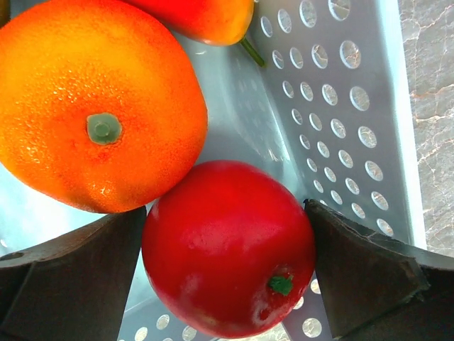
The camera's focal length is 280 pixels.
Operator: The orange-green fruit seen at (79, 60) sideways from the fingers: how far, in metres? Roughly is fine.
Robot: Left 0.04 metres.
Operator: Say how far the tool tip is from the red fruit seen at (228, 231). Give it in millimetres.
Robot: 51 millimetres.
